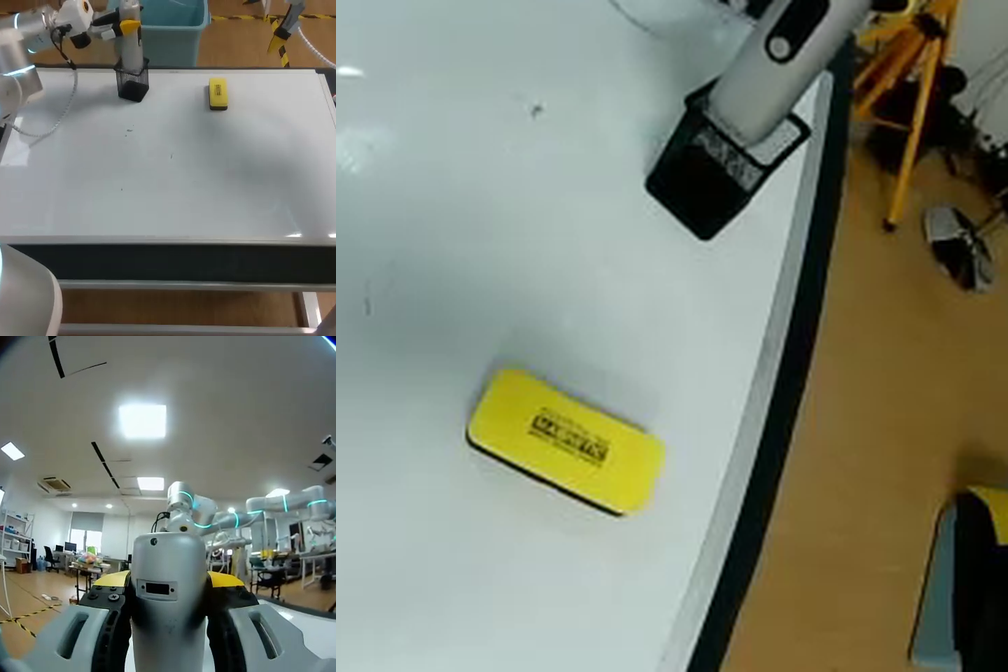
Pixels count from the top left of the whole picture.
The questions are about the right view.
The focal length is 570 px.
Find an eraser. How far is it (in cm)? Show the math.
Position in the image: (563, 438)
Opposite edges: (479, 399), (656, 488)
Size in the image = √((656 - 479)² + (488 - 399)²) = 198 px
Real size ≈ 11.2 cm
Depth = focal length · real size / size in the image = 570 · 11.2 / 198 = 32.2 cm
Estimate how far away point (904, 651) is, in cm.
103.8
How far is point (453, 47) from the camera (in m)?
0.48
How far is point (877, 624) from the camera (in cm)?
106.5
